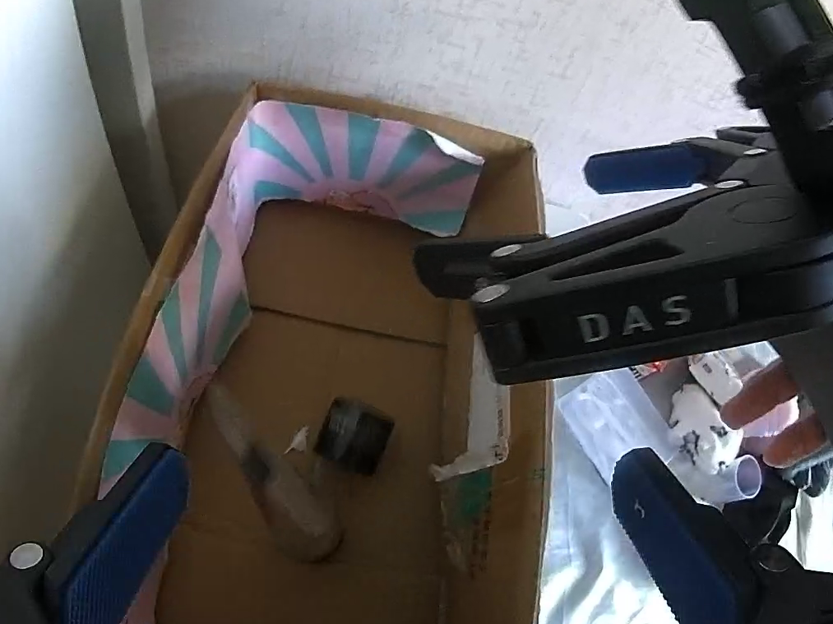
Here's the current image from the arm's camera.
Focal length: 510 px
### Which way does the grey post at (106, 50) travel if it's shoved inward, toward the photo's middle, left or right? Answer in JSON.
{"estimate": "right"}

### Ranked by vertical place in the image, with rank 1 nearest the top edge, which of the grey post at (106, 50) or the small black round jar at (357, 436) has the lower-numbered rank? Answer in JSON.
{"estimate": "the grey post"}

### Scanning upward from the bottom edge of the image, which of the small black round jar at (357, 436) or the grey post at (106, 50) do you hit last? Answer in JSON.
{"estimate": "the grey post"}

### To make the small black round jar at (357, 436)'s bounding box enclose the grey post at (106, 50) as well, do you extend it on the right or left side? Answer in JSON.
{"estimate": "left"}

